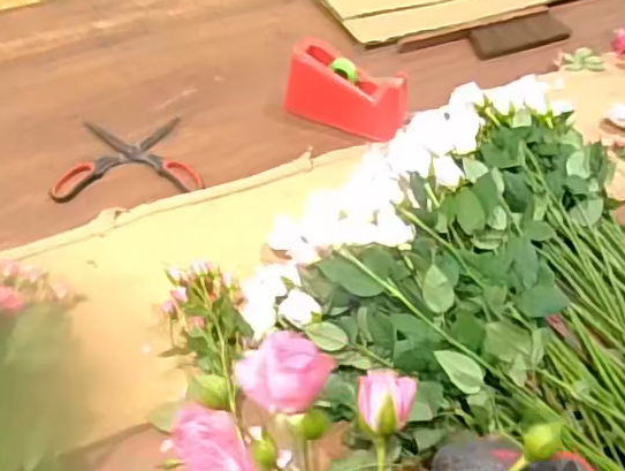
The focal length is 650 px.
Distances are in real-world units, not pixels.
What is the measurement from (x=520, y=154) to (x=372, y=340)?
0.383m

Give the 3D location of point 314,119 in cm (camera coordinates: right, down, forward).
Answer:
(0.4, -19.7, 110.5)

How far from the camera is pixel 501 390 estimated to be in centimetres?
68.1

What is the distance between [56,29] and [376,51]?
2.105ft

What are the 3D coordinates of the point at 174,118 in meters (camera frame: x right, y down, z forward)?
(-0.231, -0.196, 1.094)

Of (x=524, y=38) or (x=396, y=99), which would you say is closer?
(x=396, y=99)

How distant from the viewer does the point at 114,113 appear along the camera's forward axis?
42.44 inches

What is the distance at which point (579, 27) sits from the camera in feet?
4.733

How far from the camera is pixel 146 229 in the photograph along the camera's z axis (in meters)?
0.906

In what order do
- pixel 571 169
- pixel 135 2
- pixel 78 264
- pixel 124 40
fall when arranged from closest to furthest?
1. pixel 78 264
2. pixel 571 169
3. pixel 124 40
4. pixel 135 2

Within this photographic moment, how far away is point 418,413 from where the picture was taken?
68.8 cm

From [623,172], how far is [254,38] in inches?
28.98

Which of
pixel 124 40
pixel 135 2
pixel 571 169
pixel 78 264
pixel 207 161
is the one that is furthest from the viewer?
pixel 135 2

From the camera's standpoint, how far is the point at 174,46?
1283 mm

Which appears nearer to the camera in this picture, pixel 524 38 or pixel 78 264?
pixel 78 264

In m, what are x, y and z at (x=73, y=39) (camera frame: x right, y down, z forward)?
(-0.466, -0.381, 1.277)

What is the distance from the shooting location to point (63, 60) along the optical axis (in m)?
1.203

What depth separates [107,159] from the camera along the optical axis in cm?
100.6

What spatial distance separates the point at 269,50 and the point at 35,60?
0.435 m

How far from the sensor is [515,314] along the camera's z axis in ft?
2.478

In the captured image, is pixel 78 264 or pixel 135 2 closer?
pixel 78 264

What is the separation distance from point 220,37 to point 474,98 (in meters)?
0.571

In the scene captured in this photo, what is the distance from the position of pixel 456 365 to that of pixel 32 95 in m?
0.841
